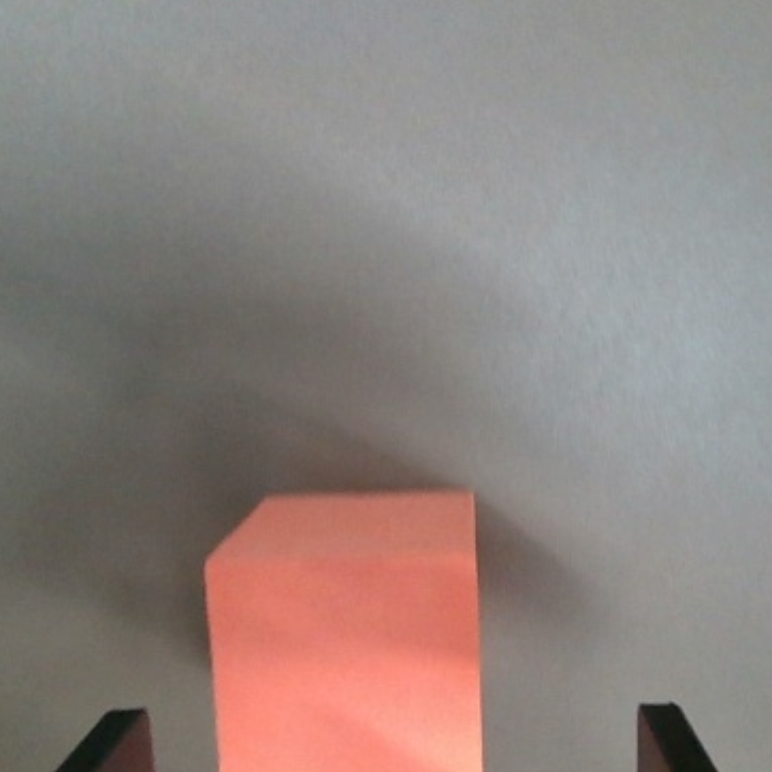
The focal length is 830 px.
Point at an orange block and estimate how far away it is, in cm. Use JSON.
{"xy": [344, 596], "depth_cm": 18.4}
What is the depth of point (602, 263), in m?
0.23
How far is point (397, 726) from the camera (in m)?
0.19
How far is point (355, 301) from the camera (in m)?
0.23
